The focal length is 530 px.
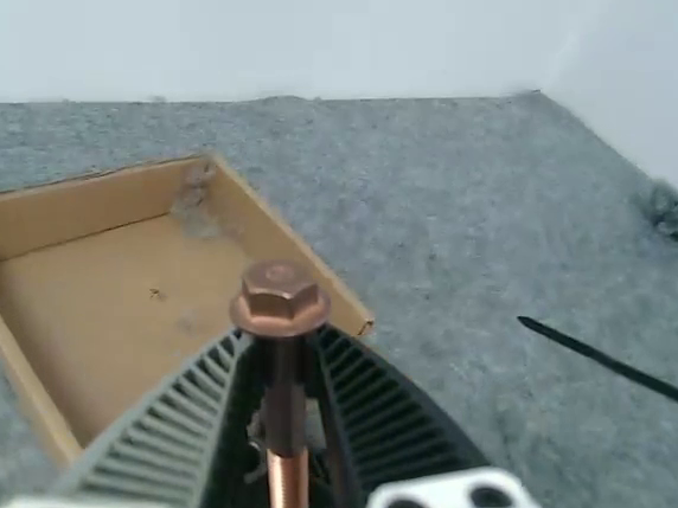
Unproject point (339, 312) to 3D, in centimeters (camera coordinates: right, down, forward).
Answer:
(0.0, 3.3, 29.8)

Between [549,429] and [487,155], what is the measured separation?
0.302 metres

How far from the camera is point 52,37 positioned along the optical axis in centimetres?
37.3

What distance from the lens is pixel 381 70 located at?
53.9cm

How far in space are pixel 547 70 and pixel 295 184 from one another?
42.8cm

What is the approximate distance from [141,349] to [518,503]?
236mm

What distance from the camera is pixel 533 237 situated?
1.453 ft

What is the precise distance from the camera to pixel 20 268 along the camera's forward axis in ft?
0.942

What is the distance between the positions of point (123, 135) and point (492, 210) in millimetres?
301

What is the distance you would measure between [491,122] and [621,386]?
33.8 cm

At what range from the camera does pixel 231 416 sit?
0.309 ft

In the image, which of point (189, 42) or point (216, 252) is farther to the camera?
point (189, 42)

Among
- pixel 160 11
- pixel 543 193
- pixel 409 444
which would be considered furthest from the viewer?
pixel 543 193

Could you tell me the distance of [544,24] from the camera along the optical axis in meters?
0.611

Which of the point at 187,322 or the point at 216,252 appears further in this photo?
the point at 216,252

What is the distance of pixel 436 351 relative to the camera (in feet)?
1.054

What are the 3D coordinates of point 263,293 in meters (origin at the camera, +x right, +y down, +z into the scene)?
(-0.015, 0.008, 0.103)

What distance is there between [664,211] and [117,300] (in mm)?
501

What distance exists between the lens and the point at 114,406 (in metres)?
0.244

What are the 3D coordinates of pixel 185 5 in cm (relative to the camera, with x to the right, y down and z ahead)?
(-11.5, -18.6, 40.3)

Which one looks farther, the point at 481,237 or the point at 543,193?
the point at 543,193

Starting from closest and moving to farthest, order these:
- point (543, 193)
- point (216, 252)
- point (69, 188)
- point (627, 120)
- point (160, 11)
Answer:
point (69, 188), point (216, 252), point (160, 11), point (543, 193), point (627, 120)

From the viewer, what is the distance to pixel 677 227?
51.8cm
